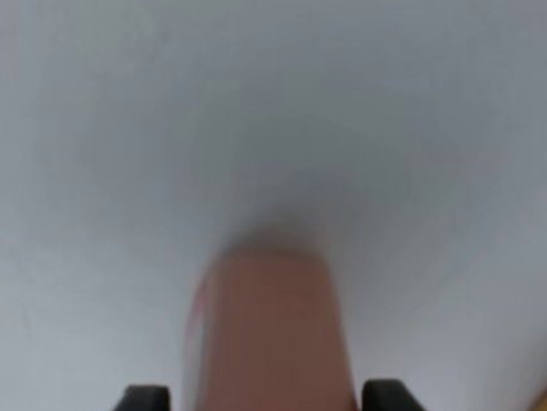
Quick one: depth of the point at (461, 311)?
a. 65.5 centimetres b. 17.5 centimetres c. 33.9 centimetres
b.

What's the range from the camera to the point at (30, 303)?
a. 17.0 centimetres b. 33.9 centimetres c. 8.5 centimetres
a.

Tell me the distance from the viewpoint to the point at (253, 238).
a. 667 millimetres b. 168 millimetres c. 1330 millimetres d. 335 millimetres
b.

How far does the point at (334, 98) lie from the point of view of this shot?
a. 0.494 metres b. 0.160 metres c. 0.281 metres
b.

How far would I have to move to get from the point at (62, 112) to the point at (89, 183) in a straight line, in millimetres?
16 millimetres.

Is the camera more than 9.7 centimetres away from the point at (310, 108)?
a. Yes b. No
a.

